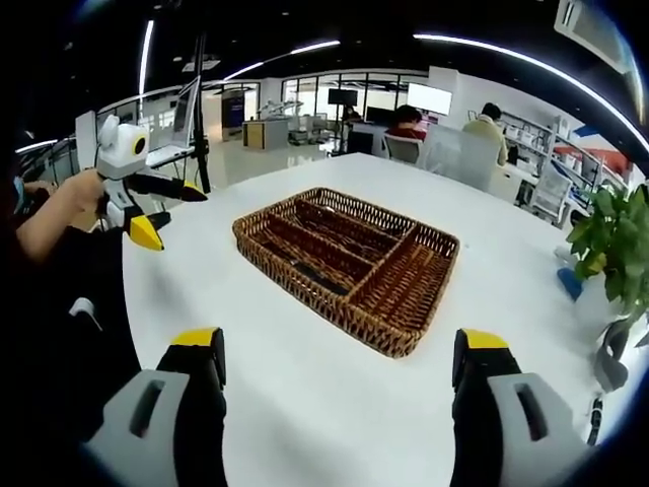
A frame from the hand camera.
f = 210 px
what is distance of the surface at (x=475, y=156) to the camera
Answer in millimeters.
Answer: 926 millimeters.
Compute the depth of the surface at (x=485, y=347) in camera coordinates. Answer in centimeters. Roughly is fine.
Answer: 7 centimeters.
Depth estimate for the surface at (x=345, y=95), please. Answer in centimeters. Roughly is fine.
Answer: 348 centimeters.
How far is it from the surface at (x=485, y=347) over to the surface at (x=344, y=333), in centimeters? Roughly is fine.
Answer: 21 centimeters.
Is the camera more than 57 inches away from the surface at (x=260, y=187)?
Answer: No.
